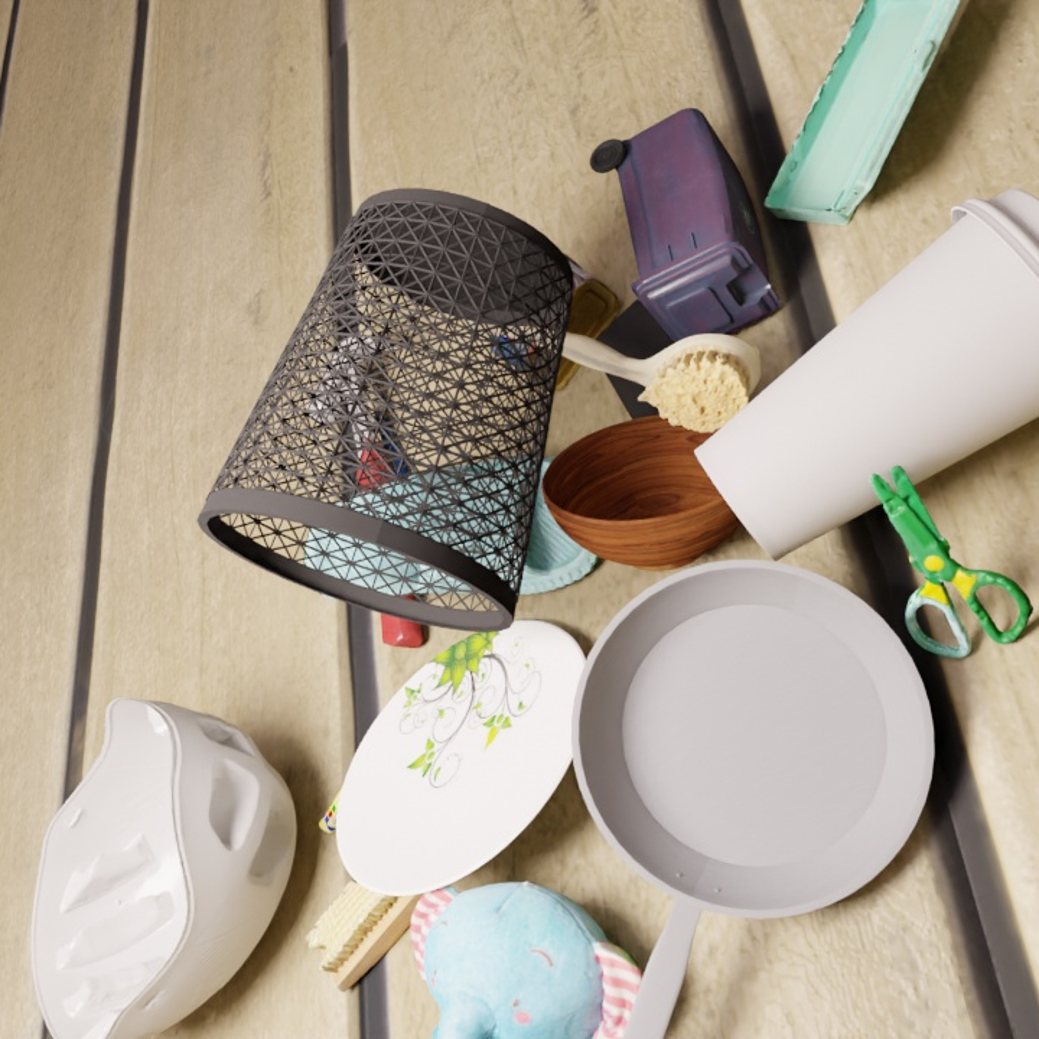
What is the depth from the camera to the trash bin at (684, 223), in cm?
96.7
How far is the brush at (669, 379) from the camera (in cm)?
96.1
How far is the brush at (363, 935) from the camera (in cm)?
98.0
